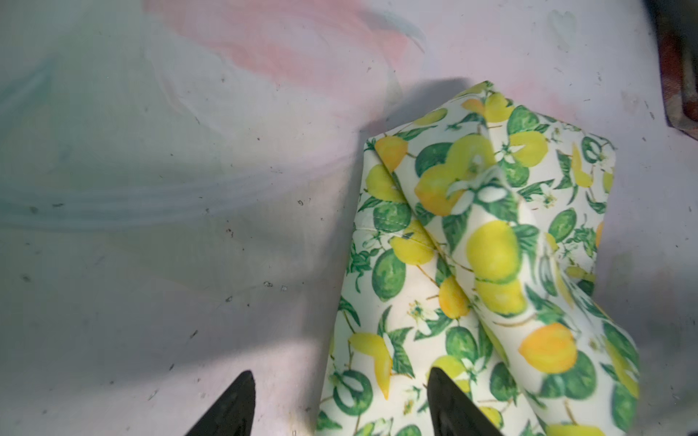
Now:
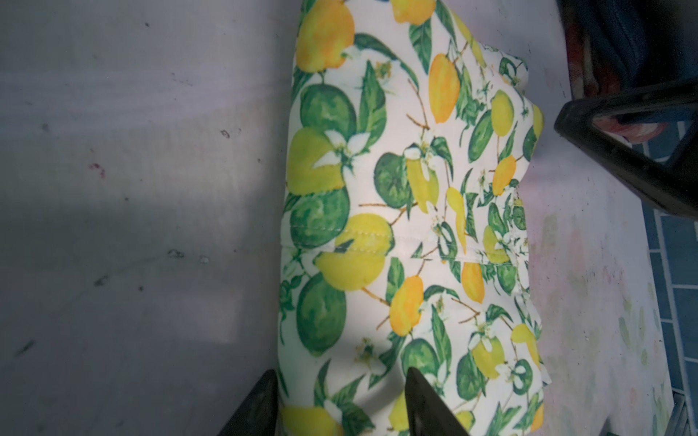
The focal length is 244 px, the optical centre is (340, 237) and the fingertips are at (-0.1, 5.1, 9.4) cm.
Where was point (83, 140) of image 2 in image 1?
[223, 215]
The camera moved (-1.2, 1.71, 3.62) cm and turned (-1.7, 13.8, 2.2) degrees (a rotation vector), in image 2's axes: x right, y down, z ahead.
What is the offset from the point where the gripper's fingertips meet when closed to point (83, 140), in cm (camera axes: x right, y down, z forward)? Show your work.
Same point in image 1: (223, 215)
Lens distortion: small
With the camera's turn undone = (223, 215) rotated by (1.7, -13.8, -2.2) degrees = (138, 210)
Parallax in y = 210 - 140 = 70 px
Pixels from centre = 210 - 237 = -27 px
Depth = (focal length * move down - pixels from centre * move ahead) / parallax = (244 * 1.71 - (-27) * 3.62) / 70 = (417.24 - (-97.74)) / 70 = 514.98 / 70 = 7.4 cm
Right of the camera = (x - centre x) * depth / focal length = (83 - 340) * 7.4 / 244 = -7.8 cm
Down from the camera = (y - centre y) * depth / focal length = (140 - 237) * 7.4 / 244 = -2.9 cm
Offset = (right, down, depth) - fingertips = (-7.8, -2.9, 7.4) - (-0.1, 5.1, 9.4) = (-7.7, -8.0, -2.0) cm
Between the fingers? no
